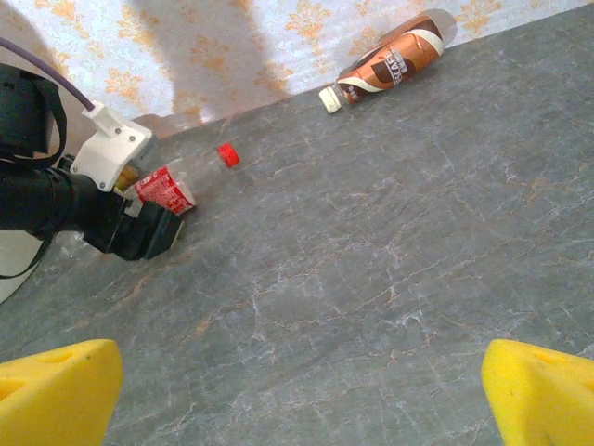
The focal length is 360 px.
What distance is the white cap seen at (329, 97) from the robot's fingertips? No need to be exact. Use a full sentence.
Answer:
Right now, the white cap seen at (329, 97) is 44 cm from the gripper tips.
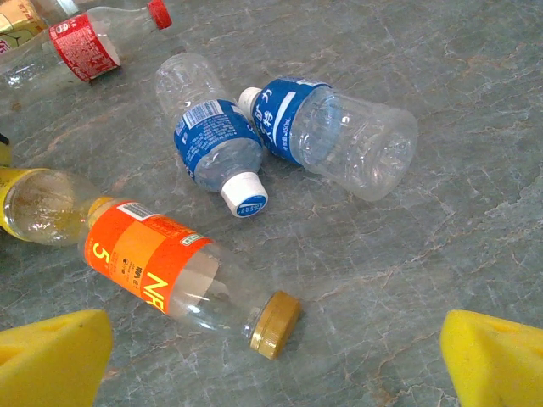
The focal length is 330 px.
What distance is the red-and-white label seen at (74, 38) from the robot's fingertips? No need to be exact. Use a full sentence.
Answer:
Right now, the red-and-white label seen at (74, 38) is 40 cm from the gripper tips.
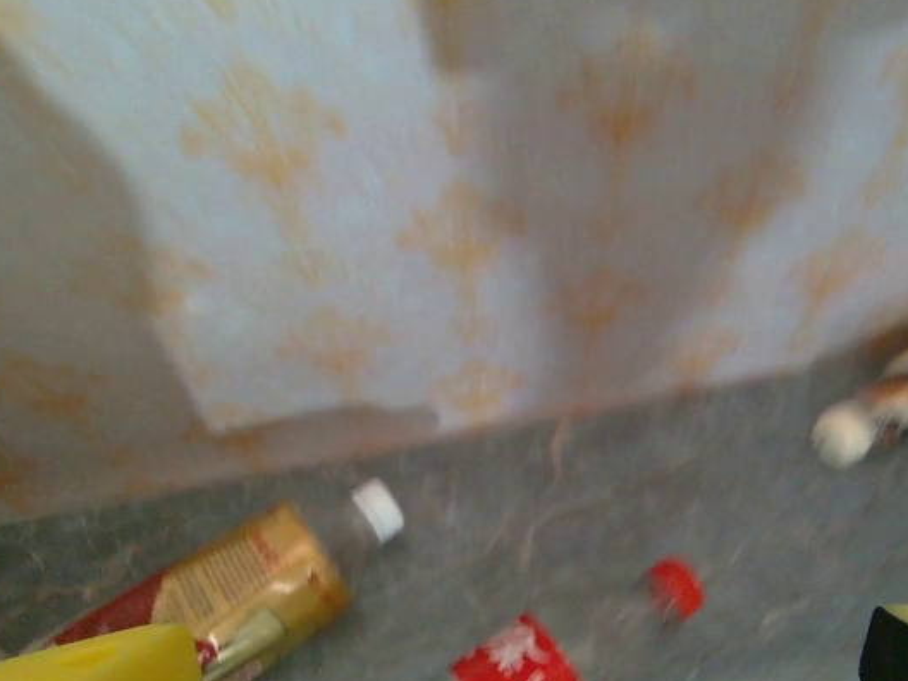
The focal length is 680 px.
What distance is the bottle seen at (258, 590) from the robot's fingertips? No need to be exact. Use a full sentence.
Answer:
Right now, the bottle seen at (258, 590) is 26 cm from the gripper tips.
